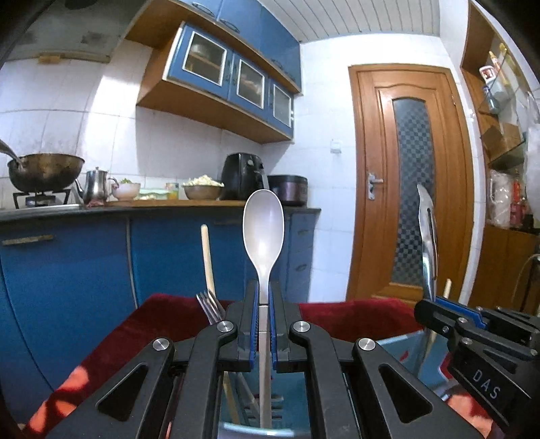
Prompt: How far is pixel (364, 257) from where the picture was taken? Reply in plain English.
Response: Seen from the camera, pixel (364, 257) lies at a depth of 129.5 centimetres.

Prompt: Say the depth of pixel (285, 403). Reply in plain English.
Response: The distance from the camera to pixel (285, 403) is 12.8 centimetres.

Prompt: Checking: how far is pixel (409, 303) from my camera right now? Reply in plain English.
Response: The range from the camera to pixel (409, 303) is 109.9 centimetres.

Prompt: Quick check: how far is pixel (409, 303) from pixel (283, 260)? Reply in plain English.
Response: The Euclidean distance from pixel (409, 303) to pixel (283, 260) measures 93.8 centimetres.

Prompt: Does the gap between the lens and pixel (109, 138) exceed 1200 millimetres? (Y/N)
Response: N.

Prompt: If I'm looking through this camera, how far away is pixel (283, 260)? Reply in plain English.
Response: Seen from the camera, pixel (283, 260) lies at a depth of 113.0 centimetres.

